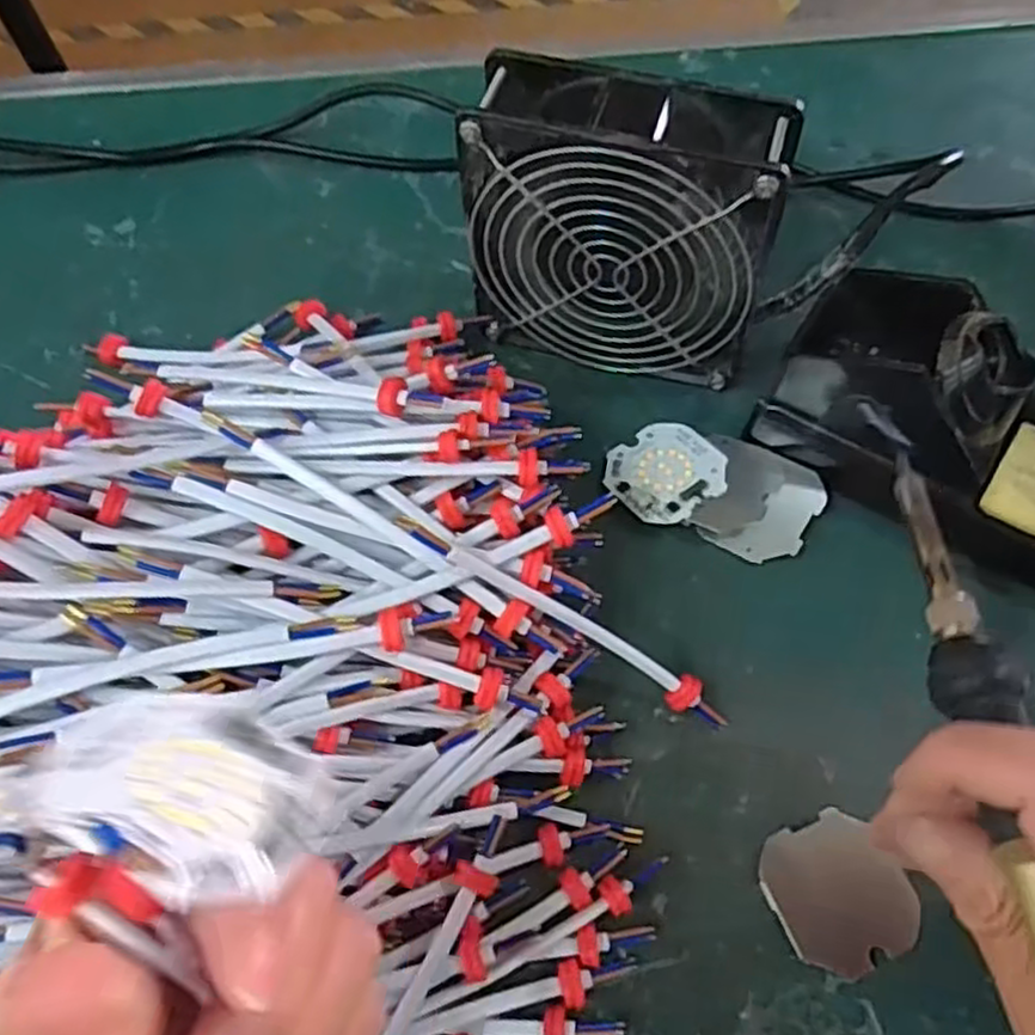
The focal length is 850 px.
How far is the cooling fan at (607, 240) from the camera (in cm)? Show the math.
Edge pixels: (457, 151), (784, 212)
Actual span ≈ 13.5 cm
Span in pixels = √((784 − 457)² + (212 − 151)²) = 333 px
Depth = focal length × actual span / span in pixels = 850 × 13.5 / 333 = 34.5 cm
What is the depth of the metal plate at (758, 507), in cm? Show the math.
Edge pixels: (706, 438), (826, 491)
Actual span ≈ 5.4 cm
Span in pixels = √((826 − 706)² + (491 − 438)²) = 131 px
Depth = focal length × actual span / span in pixels = 850 × 5.4 / 131 = 35.0 cm
